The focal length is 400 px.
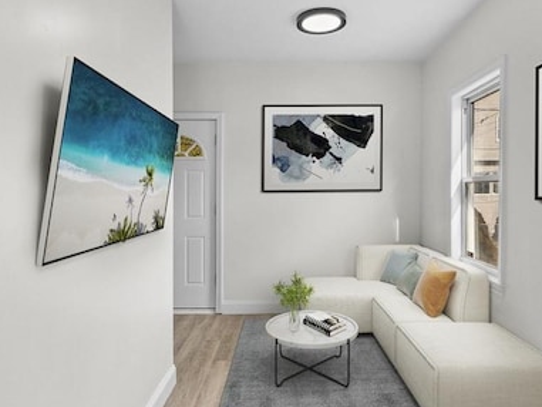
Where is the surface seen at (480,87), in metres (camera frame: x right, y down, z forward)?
(1.59, -0.88, 2.88)

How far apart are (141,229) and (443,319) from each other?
6.89ft

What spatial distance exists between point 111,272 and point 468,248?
2751 millimetres

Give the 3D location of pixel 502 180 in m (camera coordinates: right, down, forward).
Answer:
(1.47, -0.15, 2.42)

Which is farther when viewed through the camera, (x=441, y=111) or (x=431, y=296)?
(x=441, y=111)

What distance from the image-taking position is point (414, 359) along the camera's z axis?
2.26 m

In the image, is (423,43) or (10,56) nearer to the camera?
(10,56)

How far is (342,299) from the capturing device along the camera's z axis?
11.1ft

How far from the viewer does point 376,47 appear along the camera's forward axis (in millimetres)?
3550

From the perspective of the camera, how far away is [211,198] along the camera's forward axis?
418cm

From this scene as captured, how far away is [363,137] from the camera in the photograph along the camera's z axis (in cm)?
403

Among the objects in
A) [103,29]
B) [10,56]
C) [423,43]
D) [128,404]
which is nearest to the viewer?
[10,56]

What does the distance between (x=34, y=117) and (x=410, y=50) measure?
3358 millimetres

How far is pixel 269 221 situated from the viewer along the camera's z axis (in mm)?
4119

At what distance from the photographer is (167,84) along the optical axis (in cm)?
246

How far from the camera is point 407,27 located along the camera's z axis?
3088 millimetres

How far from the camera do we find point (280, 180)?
4090 millimetres

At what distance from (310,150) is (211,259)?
1541 millimetres

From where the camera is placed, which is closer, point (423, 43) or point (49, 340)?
point (49, 340)

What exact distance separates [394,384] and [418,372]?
1.43 feet

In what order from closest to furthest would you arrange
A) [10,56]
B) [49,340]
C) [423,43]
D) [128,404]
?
[10,56] → [49,340] → [128,404] → [423,43]

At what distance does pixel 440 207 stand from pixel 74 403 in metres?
3.12

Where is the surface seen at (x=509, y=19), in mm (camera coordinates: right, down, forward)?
(1469, -1132, 2310)
